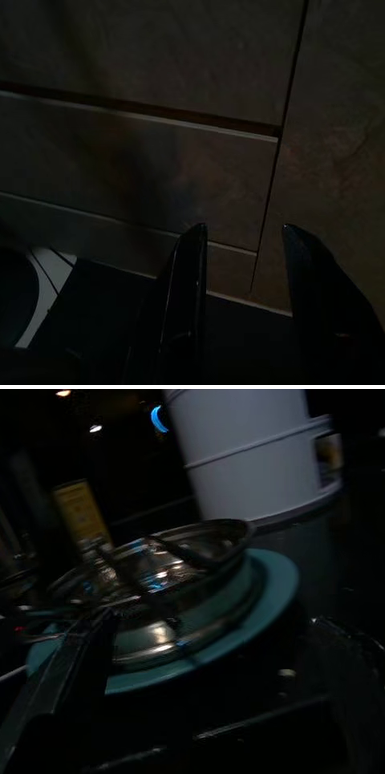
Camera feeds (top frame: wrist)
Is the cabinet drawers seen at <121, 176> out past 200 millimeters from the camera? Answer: Yes
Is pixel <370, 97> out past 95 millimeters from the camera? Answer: Yes
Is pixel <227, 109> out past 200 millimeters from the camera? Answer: Yes
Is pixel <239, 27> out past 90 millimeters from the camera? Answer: Yes
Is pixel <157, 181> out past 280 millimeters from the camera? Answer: Yes
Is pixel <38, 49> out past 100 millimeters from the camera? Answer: Yes
